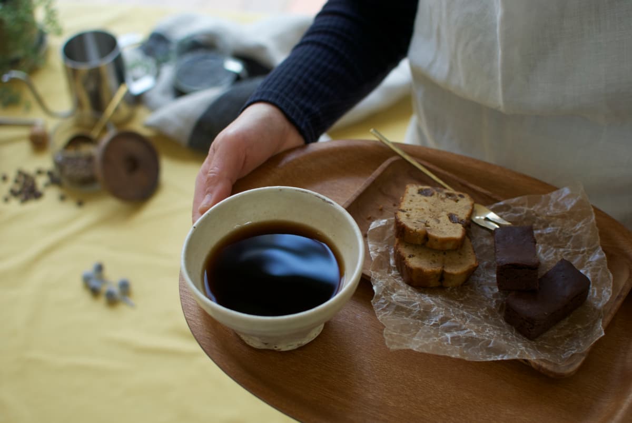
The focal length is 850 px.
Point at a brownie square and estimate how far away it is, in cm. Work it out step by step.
Location: (547, 300)
Edge pixels: (512, 325), (583, 274)
Size in pixels = √((583 − 512)² + (325 − 274)²) = 87 px
True size ≈ 5.6 cm
Depth = focal length × true size / size in pixels = 850 × 5.6 / 87 = 54.7 cm
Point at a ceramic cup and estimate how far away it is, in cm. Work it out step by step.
Location: (268, 212)
Edge pixels: (182, 272), (364, 247)
Size in pixels = √((364 − 182)² + (272 − 247)²) = 184 px
True size ≈ 11.6 cm
Depth = focal length × true size / size in pixels = 850 × 11.6 / 184 = 53.6 cm
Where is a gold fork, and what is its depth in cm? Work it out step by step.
Location: (478, 209)
Edge pixels: (371, 129), (499, 226)
Size in pixels = √((499 − 371)² + (226 − 129)²) = 161 px
True size ≈ 11.7 cm
Depth = focal length × true size / size in pixels = 850 × 11.7 / 161 = 61.8 cm
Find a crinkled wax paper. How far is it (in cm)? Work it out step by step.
Location: (481, 294)
Edge pixels: (380, 319), (604, 256)
Size in pixels = √((604 − 380)² + (319 − 256)²) = 233 px
True size ≈ 15.6 cm
Depth = focal length × true size / size in pixels = 850 × 15.6 / 233 = 56.9 cm
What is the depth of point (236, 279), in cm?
54.3
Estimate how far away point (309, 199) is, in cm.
55.6
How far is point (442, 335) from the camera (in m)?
0.549
